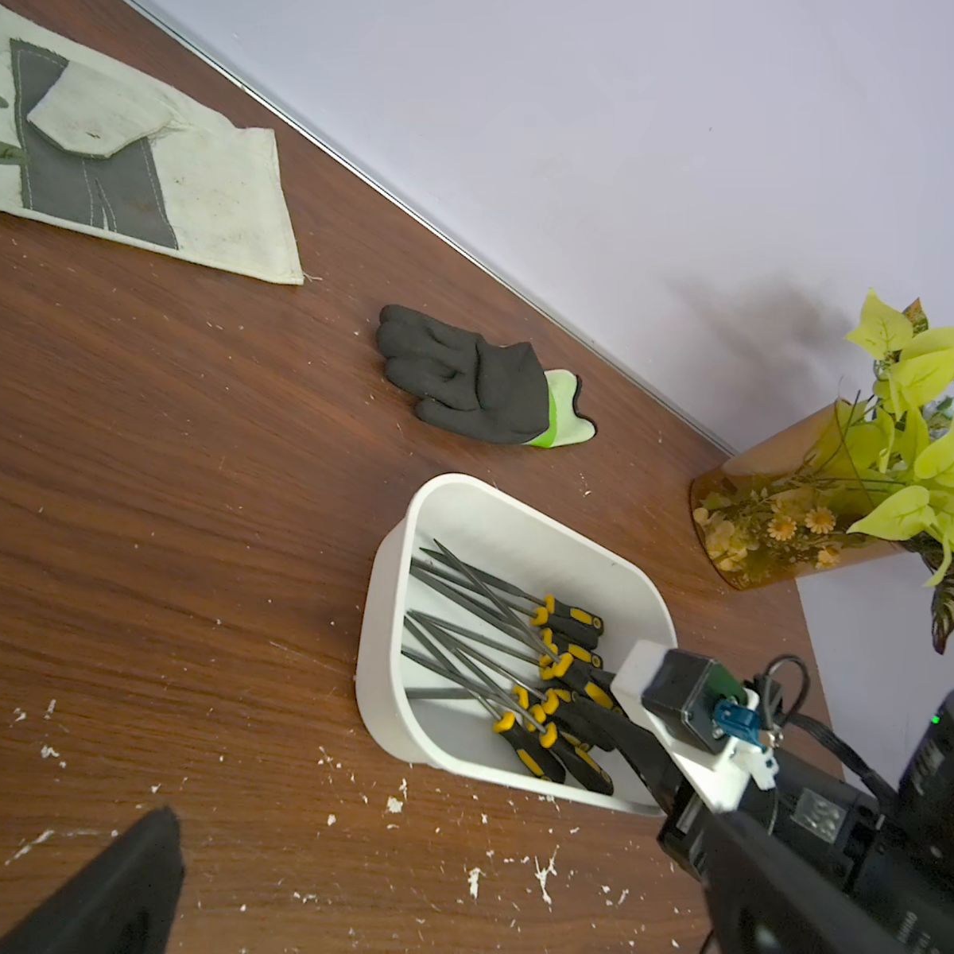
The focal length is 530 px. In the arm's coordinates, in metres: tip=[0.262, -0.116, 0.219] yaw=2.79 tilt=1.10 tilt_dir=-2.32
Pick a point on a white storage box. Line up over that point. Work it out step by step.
White storage box: at (506, 538)
Going straight down, the gripper lands at: (161, 828)
Error right in the image ≈ 0.182 m
Error up in the image ≈ 0.168 m
Image right, in the arm's axes = (cos(yaw), sin(yaw)) = (cos(2.79), sin(2.79)) = (-0.939, 0.344)
Image up, in the arm's axes = (-sin(yaw), cos(yaw)) = (-0.344, -0.939)
Move = error right · image right + error up · image up = 0.182 · (-0.939, 0.344) + 0.168 · (-0.344, -0.939) = (-0.229, -0.095) m
Goal = tip + move = (0.262, -0.116) + (-0.229, -0.095) = (0.033, -0.211) m
Distance to move = √((-0.229)² + (-0.095)²) = 0.248 m
Lined up already (within 0.02 m)? 0.248 ≥ 0.02, so no
